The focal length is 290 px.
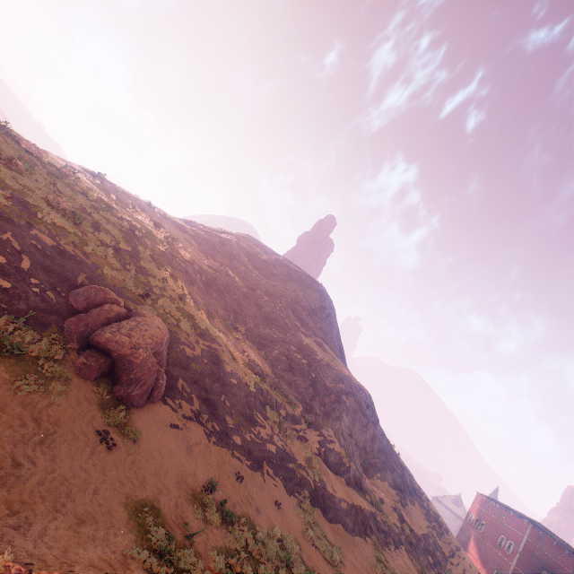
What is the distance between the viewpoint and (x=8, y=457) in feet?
21.6

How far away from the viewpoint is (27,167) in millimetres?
15875

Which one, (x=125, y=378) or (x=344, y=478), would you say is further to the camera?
(x=344, y=478)

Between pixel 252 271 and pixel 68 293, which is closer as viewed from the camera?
pixel 68 293

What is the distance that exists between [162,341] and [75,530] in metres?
7.59

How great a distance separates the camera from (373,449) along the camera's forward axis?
1318 inches

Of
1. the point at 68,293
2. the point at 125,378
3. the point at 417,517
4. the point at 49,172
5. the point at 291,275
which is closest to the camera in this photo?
the point at 125,378

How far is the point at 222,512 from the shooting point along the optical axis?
1065 centimetres

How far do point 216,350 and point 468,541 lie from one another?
2399 inches

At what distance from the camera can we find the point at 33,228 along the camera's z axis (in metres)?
12.9

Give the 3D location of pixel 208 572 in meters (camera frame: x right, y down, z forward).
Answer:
(-2.10, 7.64, 7.67)

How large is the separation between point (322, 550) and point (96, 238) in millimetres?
20405

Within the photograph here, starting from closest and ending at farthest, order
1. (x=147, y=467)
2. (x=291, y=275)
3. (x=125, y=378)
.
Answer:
1. (x=147, y=467)
2. (x=125, y=378)
3. (x=291, y=275)

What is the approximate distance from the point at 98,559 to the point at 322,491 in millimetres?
15649

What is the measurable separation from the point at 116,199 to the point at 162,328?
1893 centimetres

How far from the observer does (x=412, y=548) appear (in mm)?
24000

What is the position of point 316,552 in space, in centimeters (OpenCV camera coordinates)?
(135, 1228, 1325)

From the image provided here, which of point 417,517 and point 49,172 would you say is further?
point 417,517

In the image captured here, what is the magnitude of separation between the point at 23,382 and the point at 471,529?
69.9 meters

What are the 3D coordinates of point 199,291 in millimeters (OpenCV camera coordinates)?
(-8217, 379, 26969)

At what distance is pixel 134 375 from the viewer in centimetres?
1139

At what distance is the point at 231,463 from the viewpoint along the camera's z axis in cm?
1398

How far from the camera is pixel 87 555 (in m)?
5.69
